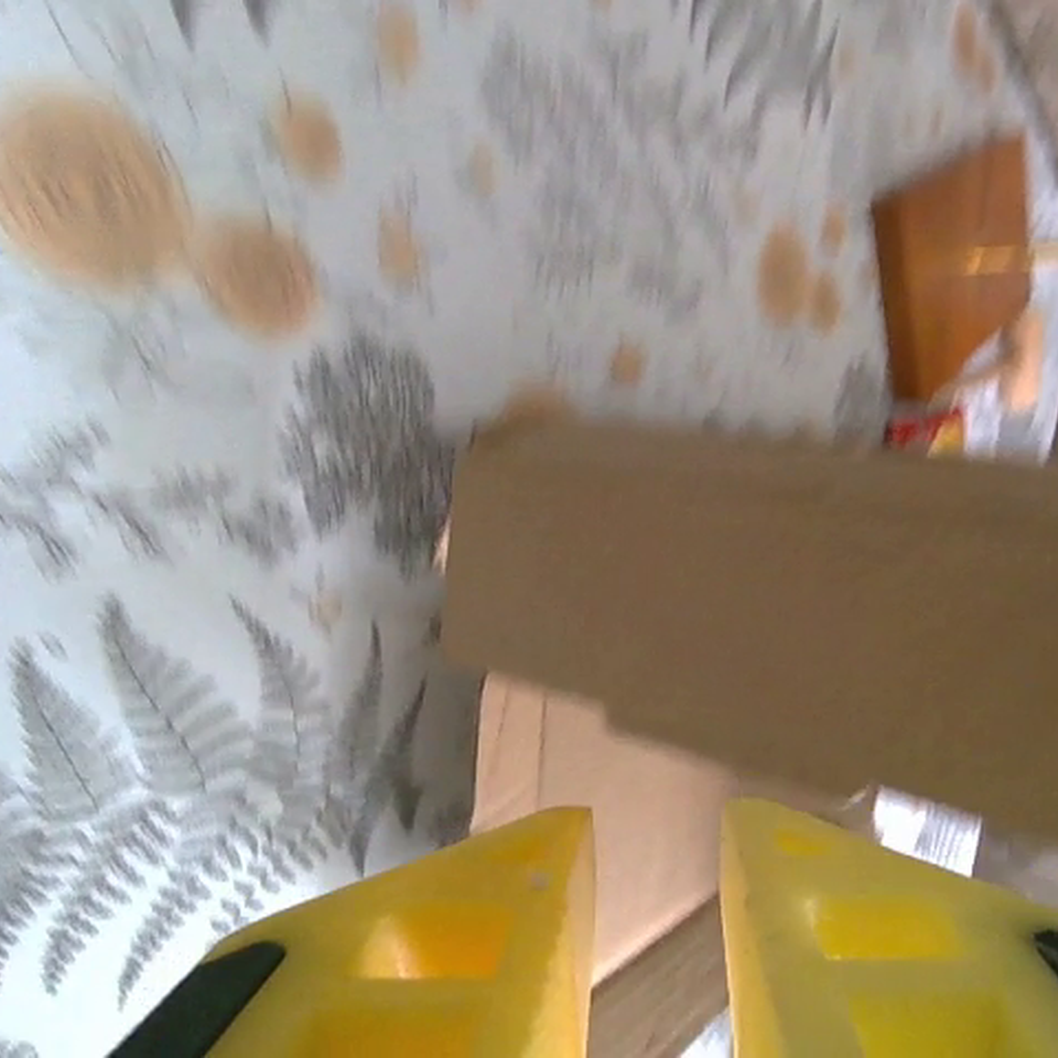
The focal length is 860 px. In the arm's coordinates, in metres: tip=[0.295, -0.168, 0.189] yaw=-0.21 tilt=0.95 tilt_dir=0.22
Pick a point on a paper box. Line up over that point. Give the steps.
Paper box: pixel (1012, 644)
Going straight down, the gripper lands at: (88, 639)
Gap right in the image ≈ 0.073 m
Gap up in the image ≈ 0.011 m
Image right, in the arm's axes = (cos(yaw), sin(yaw)) = (cos(-0.21), sin(-0.21)) = (0.978, -0.208)
Image up, in the arm's axes = (-sin(yaw), cos(yaw)) = (0.208, 0.978)
Move = gap right × image right + gap up × image up = 0.073 × (0.978, -0.208) + 0.011 × (0.208, 0.978) = (0.074, -0.004) m
Goal = tip + move = (0.295, -0.168) + (0.074, -0.004) = (0.369, -0.172) m
Length of the move = √(0.074² + (-0.004)²) = 0.074 m
Lined up before the move (within 0.02 m)? 0.074 ≥ 0.02, so no
